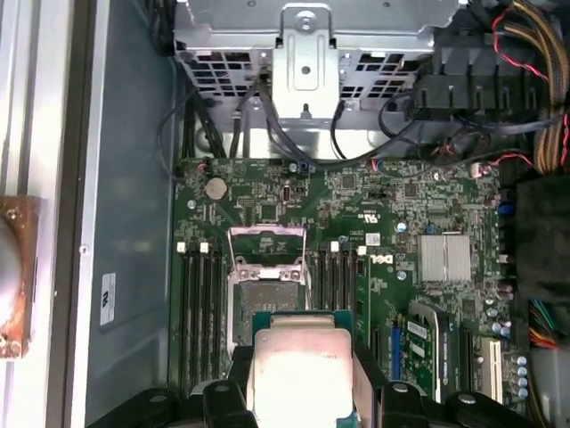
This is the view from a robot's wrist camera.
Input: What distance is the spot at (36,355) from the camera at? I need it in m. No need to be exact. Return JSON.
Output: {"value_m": 0.34}
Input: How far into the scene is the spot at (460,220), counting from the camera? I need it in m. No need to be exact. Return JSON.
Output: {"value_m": 0.33}
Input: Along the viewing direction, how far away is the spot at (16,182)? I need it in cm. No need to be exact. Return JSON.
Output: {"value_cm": 36}
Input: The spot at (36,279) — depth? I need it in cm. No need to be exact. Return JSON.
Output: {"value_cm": 34}
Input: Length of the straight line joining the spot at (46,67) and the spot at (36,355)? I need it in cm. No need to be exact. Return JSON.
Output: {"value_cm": 29}
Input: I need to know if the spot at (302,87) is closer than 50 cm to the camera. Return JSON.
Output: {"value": true}
